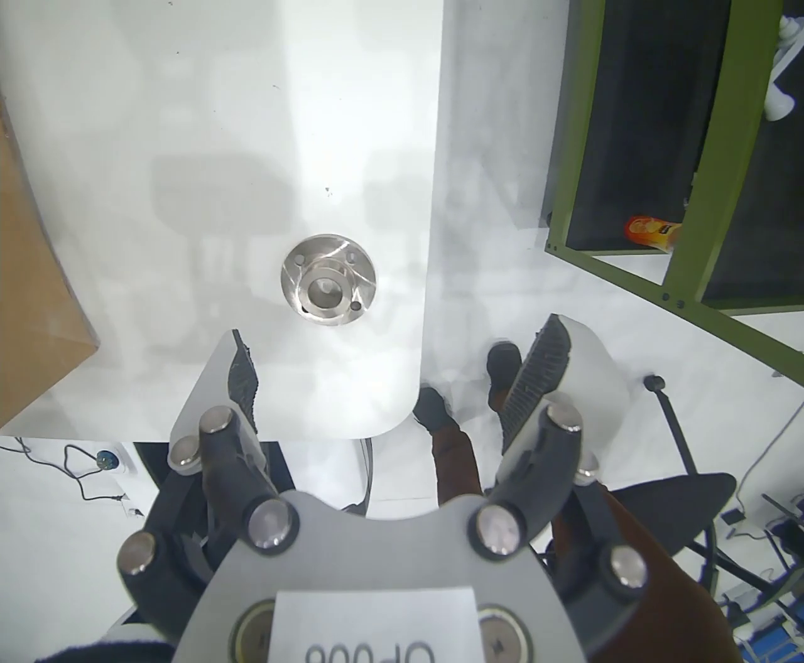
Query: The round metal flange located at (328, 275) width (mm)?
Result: 55 millimeters
